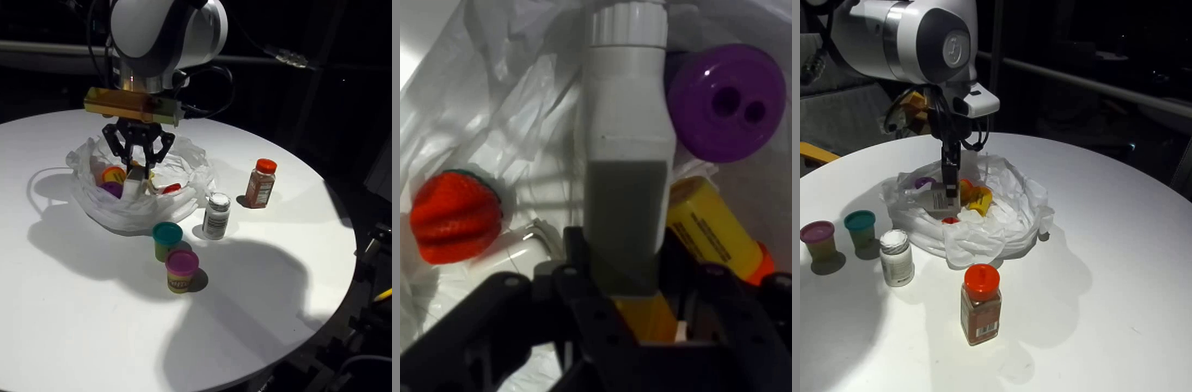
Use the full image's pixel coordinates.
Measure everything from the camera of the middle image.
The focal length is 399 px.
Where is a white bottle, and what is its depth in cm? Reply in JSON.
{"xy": [627, 125], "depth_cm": 13.2}
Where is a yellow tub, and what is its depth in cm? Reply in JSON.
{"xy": [706, 231], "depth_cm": 18.1}
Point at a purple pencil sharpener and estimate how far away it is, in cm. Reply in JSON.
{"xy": [728, 117], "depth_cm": 14.5}
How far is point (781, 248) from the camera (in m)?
0.22
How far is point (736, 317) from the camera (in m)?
0.10
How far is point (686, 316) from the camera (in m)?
0.14
